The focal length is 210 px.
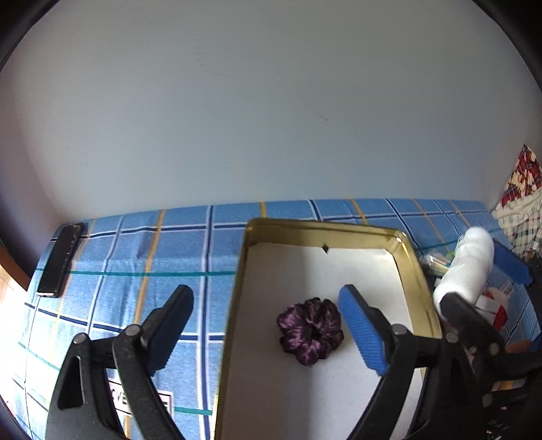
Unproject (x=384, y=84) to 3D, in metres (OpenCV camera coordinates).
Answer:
(0.158, -0.193, 0.190)

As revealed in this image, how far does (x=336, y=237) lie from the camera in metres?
0.232

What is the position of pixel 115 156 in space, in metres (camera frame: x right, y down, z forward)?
(-0.212, -0.103, 0.223)

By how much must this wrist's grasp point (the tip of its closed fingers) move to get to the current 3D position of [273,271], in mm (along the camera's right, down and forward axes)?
(9, 10, 87)

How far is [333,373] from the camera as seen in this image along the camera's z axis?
0.142 meters

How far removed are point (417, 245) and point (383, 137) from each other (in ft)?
0.560

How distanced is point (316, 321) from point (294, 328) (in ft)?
0.063

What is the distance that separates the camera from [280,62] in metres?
0.175

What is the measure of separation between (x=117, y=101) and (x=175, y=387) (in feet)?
1.055

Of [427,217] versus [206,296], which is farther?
[427,217]

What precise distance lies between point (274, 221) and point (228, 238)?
2.80 inches

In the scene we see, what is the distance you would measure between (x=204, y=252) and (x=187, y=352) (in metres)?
0.121

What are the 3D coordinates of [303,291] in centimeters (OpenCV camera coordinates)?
(3.9, 6.3, 20.2)

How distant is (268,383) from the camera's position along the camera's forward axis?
0.451 feet

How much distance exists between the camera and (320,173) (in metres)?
0.288

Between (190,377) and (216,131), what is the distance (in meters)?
0.267

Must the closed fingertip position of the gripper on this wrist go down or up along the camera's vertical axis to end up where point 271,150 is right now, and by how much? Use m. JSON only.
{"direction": "up", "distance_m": 0.138}

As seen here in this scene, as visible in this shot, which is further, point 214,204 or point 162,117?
point 214,204

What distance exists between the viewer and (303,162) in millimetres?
274

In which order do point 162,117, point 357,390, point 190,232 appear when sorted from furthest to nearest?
1. point 190,232
2. point 162,117
3. point 357,390

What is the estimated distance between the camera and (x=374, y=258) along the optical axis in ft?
0.751

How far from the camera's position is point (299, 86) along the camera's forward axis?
19.8cm

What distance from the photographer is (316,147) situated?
0.847 feet

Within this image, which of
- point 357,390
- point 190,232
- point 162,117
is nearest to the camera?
point 357,390

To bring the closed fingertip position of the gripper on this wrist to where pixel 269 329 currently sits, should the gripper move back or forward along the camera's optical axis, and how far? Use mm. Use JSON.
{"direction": "forward", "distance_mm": 42}

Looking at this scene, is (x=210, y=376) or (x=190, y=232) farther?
(x=190, y=232)

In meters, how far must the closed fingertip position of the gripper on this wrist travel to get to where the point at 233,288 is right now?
0.038
